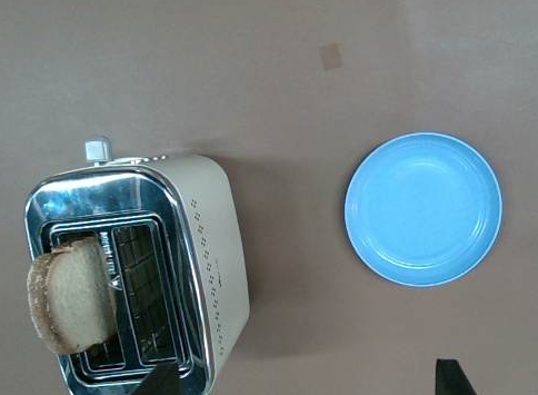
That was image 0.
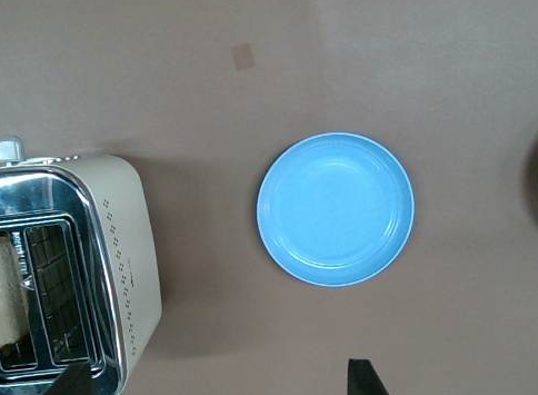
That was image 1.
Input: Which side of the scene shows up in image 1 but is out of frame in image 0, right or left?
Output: Right
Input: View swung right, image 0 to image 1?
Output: Yes
